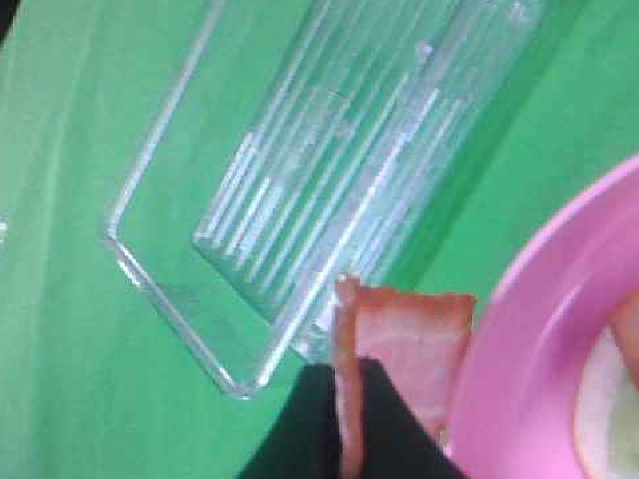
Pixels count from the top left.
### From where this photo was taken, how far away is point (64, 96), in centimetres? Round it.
The camera is 46 cm from point (64, 96).

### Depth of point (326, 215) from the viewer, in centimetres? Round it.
Maybe 29 cm.

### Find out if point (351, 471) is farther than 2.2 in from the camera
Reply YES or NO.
YES

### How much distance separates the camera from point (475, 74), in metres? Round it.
About 0.25 m.

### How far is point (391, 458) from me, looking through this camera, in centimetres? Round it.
About 8 cm.

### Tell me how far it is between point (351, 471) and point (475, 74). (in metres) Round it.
0.19 m

